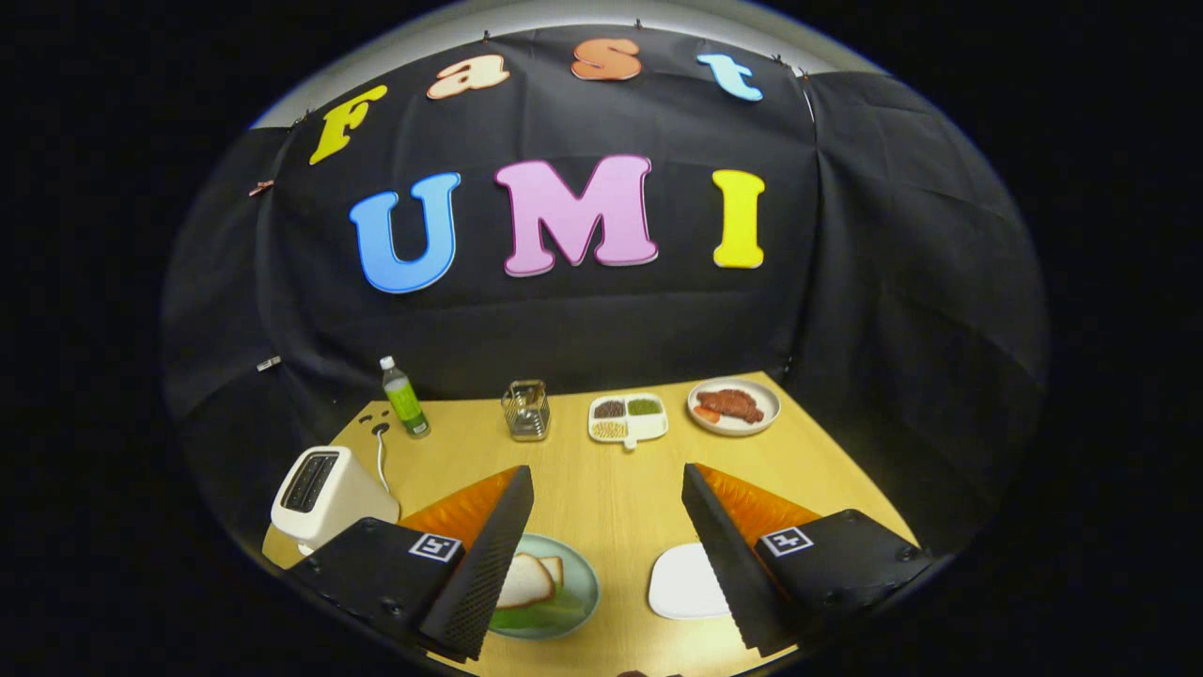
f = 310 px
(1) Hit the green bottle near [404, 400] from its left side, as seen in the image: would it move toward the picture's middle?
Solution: yes
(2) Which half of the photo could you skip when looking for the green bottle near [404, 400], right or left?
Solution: right
